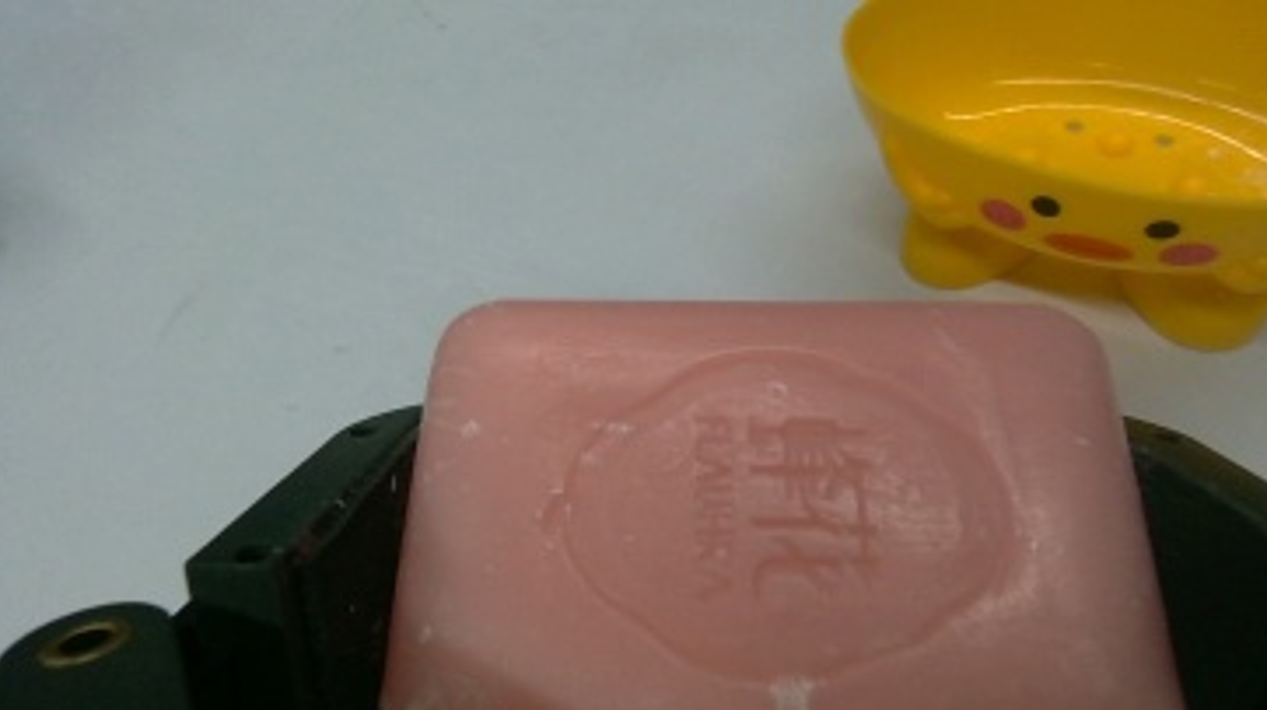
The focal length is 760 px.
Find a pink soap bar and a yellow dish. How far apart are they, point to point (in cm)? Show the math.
Pink soap bar: pixel (778, 585), depth ≈ 7.2 cm
Yellow dish: pixel (1177, 145), depth ≈ 17.2 cm
Offset in the image plane ≈ 12.9 cm
Depth offset = 17.2 - 7.2 = 10.0 cm
Total distance = sqrt(offset in the image plane^2 + depth offset^2) = sqrt(12.9^2 + 10.0^2) = 16.3 cm
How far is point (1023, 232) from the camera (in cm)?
15.9
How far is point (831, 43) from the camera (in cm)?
25.5
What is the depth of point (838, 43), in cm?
25.4
